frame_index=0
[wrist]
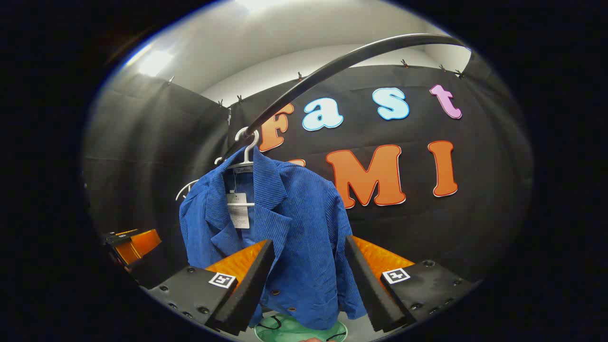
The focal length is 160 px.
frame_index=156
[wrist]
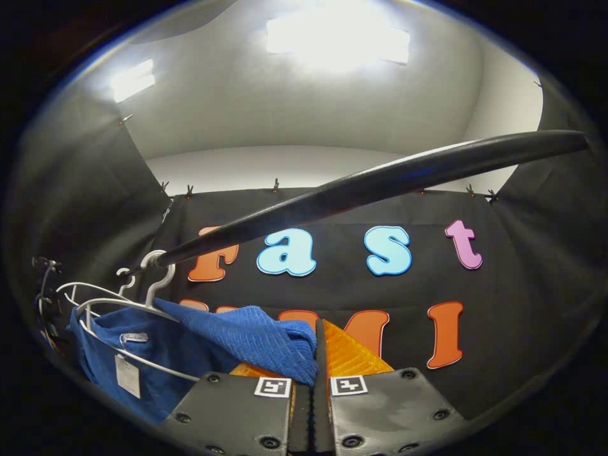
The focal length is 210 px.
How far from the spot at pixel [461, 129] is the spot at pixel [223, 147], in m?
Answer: 2.904
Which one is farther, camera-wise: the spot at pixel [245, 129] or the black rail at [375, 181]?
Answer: spot at pixel [245, 129]
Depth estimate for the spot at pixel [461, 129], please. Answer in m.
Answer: 1.562
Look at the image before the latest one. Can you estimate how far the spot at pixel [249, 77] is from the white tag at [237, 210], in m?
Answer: 2.241
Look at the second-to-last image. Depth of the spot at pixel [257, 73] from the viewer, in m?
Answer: 1.617
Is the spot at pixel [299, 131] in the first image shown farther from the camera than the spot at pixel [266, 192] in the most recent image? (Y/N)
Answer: N.
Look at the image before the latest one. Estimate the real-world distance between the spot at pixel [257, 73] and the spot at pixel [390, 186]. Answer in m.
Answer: 2.206
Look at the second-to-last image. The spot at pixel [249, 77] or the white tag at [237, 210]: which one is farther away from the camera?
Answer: spot at pixel [249, 77]
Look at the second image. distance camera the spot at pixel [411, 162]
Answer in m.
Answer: 0.095
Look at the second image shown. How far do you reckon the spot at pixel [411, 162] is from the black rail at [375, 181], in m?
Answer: 0.025
